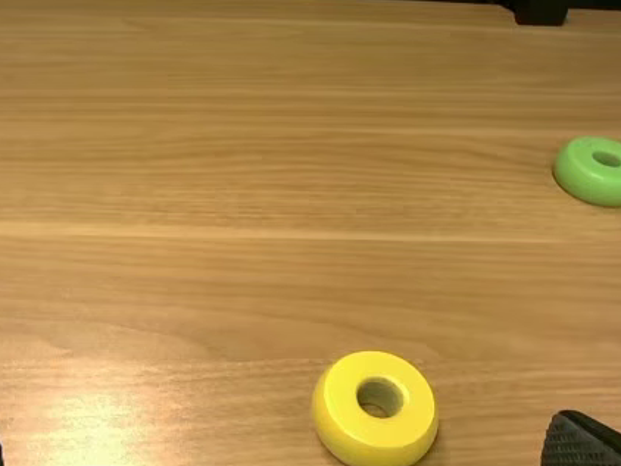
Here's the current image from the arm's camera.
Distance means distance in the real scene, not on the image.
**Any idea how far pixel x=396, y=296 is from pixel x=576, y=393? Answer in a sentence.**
The real-world distance between pixel x=396, y=296 and pixel x=576, y=393 is approximately 0.088 m.

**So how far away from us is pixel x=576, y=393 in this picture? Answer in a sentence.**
The scene depth at pixel x=576, y=393 is 0.255 m.

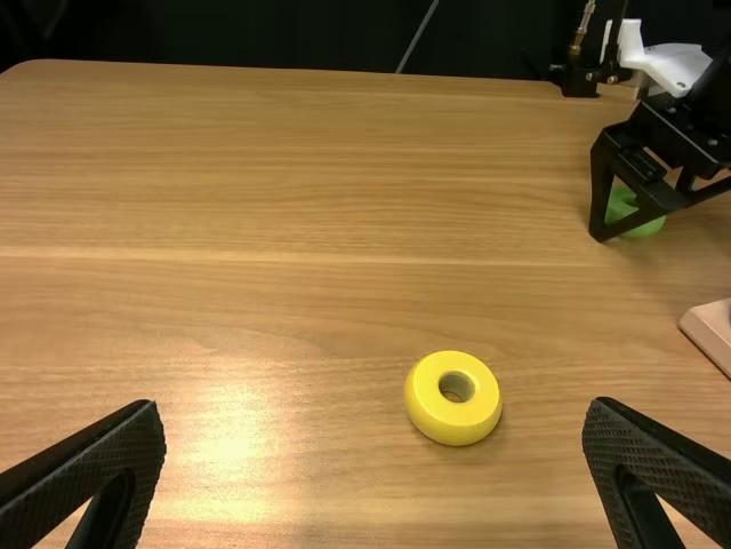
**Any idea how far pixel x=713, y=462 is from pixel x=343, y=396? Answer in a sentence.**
The real-world distance between pixel x=713, y=462 and pixel x=343, y=396 is approximately 0.187 m.

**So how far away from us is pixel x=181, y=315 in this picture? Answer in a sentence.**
The scene depth at pixel x=181, y=315 is 0.267 m.

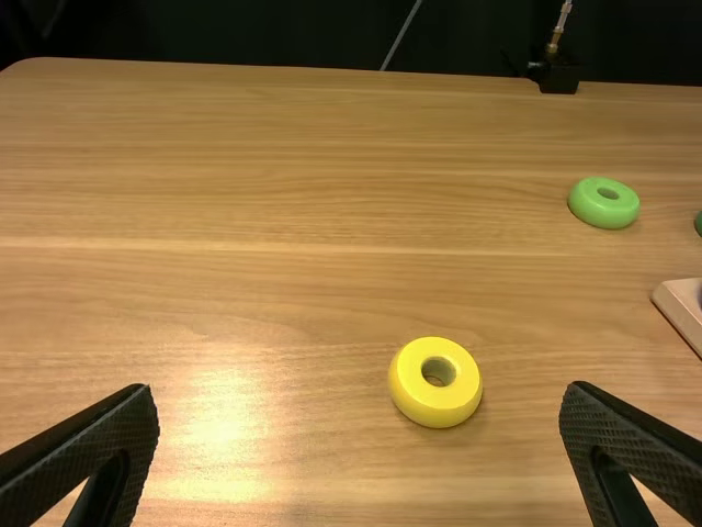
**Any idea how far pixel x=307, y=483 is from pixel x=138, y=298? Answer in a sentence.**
The real-world distance between pixel x=307, y=483 and pixel x=138, y=298 is approximately 0.158 m.

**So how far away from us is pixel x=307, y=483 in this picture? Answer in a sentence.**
The scene depth at pixel x=307, y=483 is 0.195 m.

